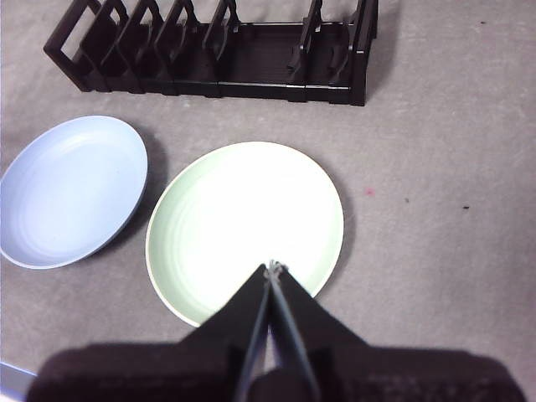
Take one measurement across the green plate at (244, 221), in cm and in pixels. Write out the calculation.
Physical span ≈ 20.4 cm
Edges: (146, 253), (340, 202)
Apparent span = √((340 − 146)² + (253 − 202)²) = 201 px
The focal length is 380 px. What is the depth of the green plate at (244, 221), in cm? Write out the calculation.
Depth = focal length × physical span ÷ apparent span = 380 × 20.4 ÷ 201 = 38.6 cm
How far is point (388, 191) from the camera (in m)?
0.384
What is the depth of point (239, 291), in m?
0.105
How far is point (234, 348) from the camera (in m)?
0.064
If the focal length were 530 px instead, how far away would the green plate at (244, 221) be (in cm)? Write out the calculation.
Depth = focal length × physical span ÷ apparent span = 530 × 20.4 ÷ 201 = 53.8 cm
